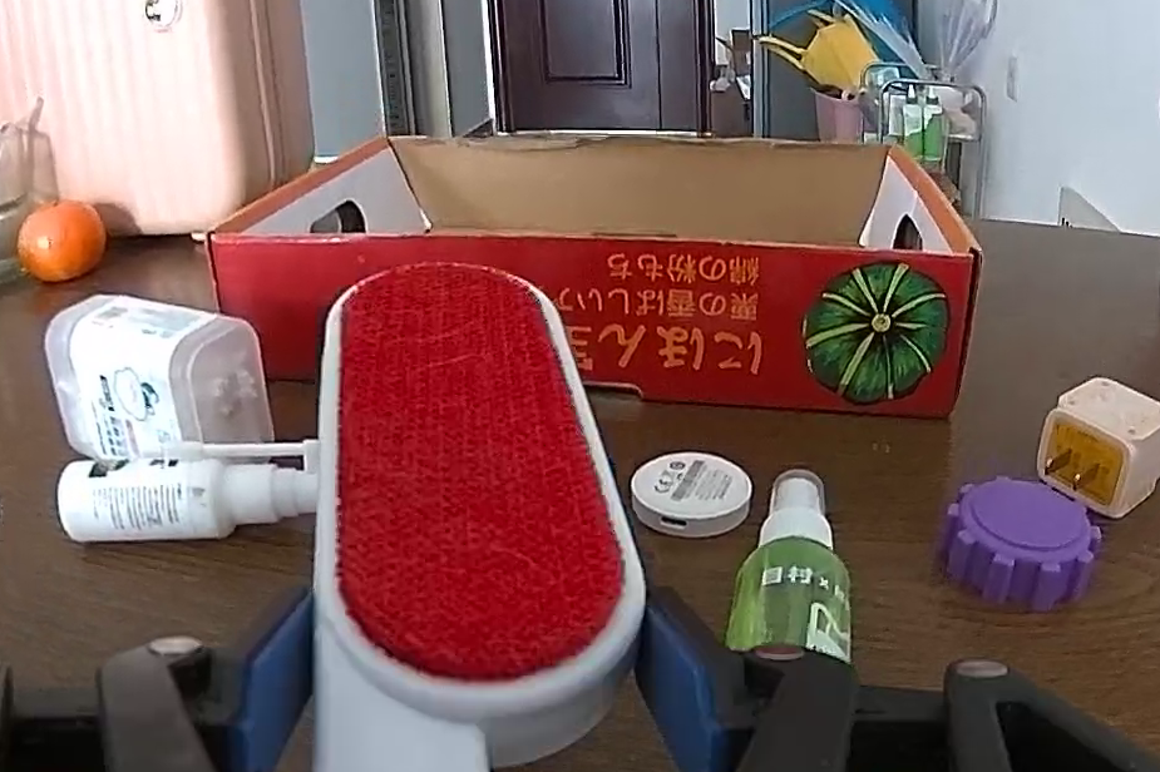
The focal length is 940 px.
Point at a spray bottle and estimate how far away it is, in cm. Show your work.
Position in the image: (176, 491)
Edge pixels: (186, 445), (188, 540)
Span in pixels = √((188 − 186)² + (540 − 445)²) = 95 px
True span ≈ 3.2 cm
Depth = focal length × true span / span in pixels = 940 × 3.2 / 95 = 31.7 cm
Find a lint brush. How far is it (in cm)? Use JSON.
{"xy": [475, 485], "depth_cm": 14.7}
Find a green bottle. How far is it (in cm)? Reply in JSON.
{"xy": [794, 587], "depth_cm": 22.2}
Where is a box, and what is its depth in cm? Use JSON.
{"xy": [587, 305], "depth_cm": 36.8}
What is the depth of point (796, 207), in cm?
54.3
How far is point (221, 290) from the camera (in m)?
0.413
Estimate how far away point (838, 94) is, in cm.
247.7
